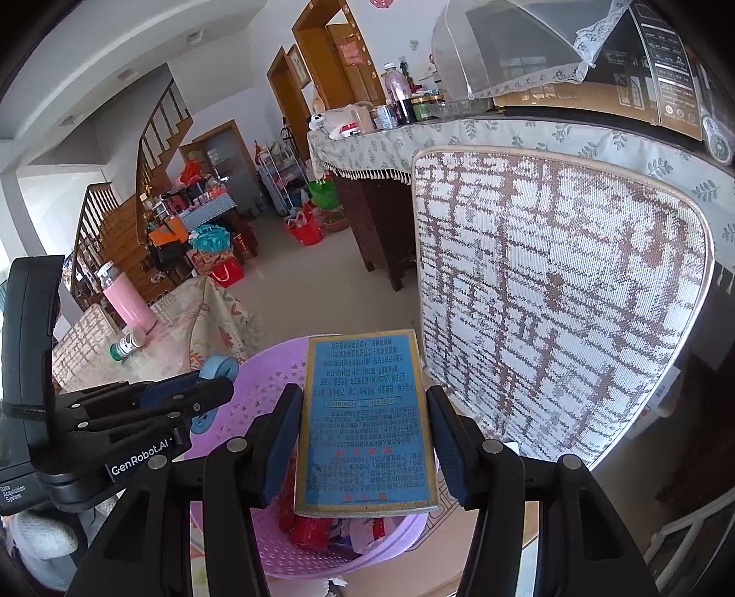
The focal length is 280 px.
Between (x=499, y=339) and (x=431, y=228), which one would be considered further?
(x=431, y=228)

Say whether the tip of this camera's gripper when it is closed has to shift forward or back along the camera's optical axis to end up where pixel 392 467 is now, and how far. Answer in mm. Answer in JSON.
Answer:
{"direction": "back", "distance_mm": 36}

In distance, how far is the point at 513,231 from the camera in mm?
264

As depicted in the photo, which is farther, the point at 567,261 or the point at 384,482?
the point at 567,261

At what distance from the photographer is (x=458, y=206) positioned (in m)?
0.326

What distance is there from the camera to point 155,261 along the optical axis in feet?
7.159

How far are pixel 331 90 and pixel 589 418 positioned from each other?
9.254 feet

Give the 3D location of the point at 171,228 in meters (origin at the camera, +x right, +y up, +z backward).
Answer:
(-1.924, 0.896, -2.266)

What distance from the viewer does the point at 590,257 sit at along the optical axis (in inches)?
7.55

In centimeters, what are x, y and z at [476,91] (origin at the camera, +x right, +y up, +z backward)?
(27.1, 53.9, -47.0)

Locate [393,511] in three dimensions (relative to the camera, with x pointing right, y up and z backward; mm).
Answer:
(11, -69, -82)

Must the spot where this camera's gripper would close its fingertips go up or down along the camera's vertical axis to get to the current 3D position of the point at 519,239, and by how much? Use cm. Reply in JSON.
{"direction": "up", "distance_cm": 12.0}

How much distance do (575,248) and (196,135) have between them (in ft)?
17.386

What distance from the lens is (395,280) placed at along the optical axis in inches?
62.53

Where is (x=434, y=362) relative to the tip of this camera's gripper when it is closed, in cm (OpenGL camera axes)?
(14.5, -5.7, -42.8)

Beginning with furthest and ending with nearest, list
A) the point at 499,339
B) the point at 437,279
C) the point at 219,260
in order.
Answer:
the point at 219,260
the point at 437,279
the point at 499,339

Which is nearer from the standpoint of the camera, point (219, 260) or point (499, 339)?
point (499, 339)

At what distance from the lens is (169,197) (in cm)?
243.7

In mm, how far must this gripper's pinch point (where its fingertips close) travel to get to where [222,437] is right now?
188

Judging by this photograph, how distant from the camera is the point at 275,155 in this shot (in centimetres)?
327.9

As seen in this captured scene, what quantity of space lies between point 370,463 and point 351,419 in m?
0.020

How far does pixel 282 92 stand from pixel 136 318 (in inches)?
149.08

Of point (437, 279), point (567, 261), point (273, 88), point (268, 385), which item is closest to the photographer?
point (567, 261)

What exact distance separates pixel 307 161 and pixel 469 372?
144.51 inches

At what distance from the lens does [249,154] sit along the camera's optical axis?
397.2cm

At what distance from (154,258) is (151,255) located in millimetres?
69

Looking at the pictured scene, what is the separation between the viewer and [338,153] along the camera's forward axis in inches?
47.05
